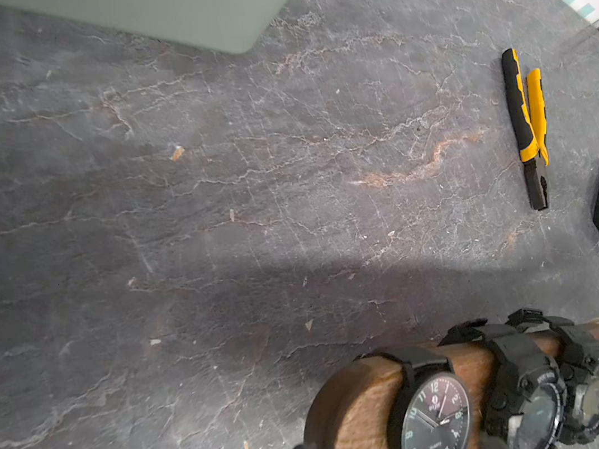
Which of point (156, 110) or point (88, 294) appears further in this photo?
point (156, 110)

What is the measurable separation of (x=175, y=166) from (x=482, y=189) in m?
0.257

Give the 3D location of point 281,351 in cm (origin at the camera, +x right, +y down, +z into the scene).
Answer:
(-0.8, 6.6, 21.3)

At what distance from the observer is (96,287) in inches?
7.48

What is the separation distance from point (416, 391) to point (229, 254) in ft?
0.406

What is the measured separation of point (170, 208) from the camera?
211mm

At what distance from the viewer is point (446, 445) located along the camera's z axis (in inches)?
5.42

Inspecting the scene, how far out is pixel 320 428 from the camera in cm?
13.2

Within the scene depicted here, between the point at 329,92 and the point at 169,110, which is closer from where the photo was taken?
the point at 169,110

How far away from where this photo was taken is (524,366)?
15.1 cm

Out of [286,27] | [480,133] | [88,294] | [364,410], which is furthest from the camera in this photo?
[480,133]

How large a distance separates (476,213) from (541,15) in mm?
366

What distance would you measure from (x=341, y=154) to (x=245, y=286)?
0.359 feet

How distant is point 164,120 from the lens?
22.2cm

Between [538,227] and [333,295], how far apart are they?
266mm

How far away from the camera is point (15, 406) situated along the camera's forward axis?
169 millimetres

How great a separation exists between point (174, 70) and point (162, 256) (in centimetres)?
9.6

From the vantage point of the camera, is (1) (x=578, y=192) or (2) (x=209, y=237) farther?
(1) (x=578, y=192)

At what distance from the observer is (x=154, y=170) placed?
21.4 centimetres

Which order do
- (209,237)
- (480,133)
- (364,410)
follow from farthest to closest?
1. (480,133)
2. (209,237)
3. (364,410)

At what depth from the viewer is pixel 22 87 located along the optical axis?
201mm

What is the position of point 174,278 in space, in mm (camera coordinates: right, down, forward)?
(-57, 26, 203)

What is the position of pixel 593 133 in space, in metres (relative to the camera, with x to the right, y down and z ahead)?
(0.434, -0.132, 0.481)
